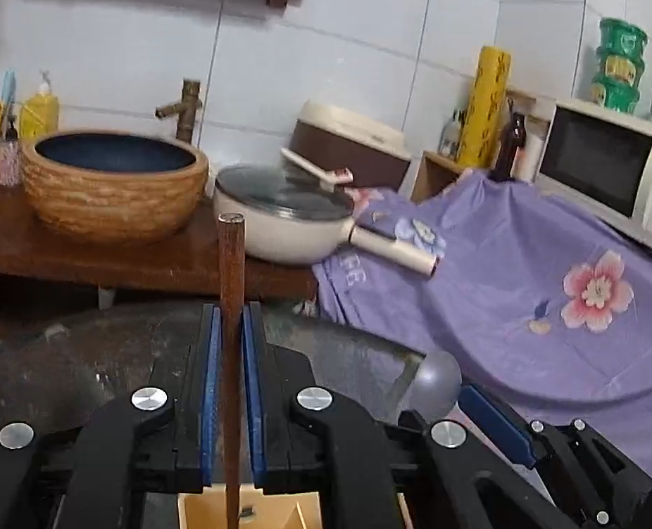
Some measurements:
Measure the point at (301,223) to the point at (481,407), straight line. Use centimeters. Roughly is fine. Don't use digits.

Fifty-nine centimetres.

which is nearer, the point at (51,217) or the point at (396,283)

The point at (51,217).

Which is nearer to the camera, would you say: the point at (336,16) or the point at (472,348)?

The point at (472,348).

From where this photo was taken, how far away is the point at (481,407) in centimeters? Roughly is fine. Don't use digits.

Twenty centimetres.

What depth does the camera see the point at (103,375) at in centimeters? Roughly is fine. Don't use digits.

Forty-five centimetres.

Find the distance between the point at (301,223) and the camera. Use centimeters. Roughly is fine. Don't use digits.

Seventy-six centimetres.

